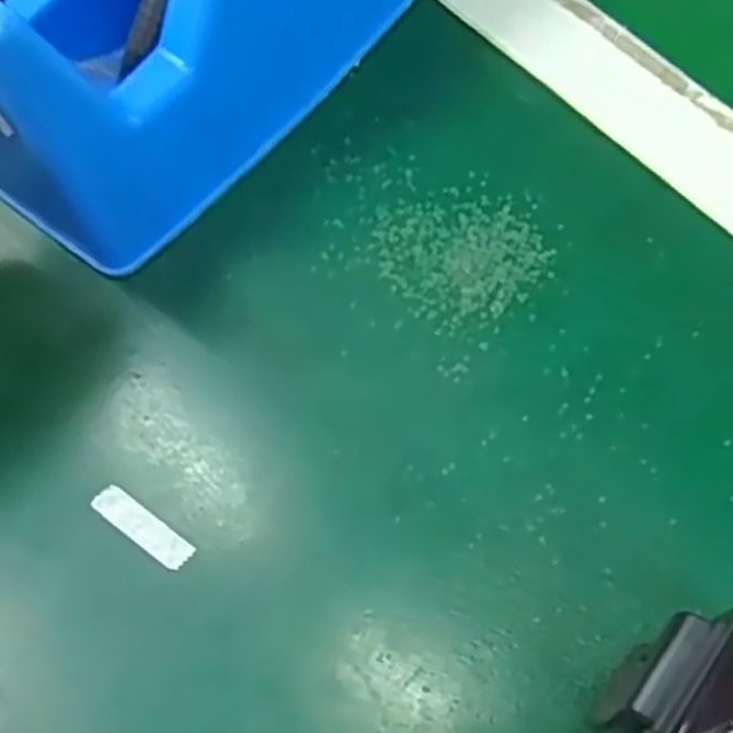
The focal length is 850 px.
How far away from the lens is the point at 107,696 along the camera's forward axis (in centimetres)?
25.3

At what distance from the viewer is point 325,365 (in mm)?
296

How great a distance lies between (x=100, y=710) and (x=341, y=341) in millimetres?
142

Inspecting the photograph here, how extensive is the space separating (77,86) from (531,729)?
23.3cm

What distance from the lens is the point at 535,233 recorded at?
312mm

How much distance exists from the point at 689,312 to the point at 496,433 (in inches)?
3.19

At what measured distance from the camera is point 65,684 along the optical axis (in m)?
0.255

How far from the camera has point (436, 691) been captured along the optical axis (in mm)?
246

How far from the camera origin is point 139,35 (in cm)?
29.4

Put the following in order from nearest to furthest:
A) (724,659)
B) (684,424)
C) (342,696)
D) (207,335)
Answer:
(724,659)
(342,696)
(684,424)
(207,335)

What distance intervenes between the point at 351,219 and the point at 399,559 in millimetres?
127

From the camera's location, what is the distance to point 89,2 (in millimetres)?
318

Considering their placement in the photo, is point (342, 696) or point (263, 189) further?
point (263, 189)

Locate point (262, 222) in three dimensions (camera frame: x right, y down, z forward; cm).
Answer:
(-3.7, -5.0, 32.6)

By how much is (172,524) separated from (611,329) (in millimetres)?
161

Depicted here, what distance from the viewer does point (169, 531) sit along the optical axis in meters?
0.274

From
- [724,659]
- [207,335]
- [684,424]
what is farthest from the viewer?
[207,335]

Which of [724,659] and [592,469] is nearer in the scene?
[724,659]

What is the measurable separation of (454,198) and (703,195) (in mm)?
90

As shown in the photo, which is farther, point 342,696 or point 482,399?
point 482,399

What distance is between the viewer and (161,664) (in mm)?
256

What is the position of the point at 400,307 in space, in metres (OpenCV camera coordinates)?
(0.012, -0.019, 0.304)

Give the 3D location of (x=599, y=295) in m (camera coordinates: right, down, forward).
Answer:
(0.082, -0.024, 0.298)
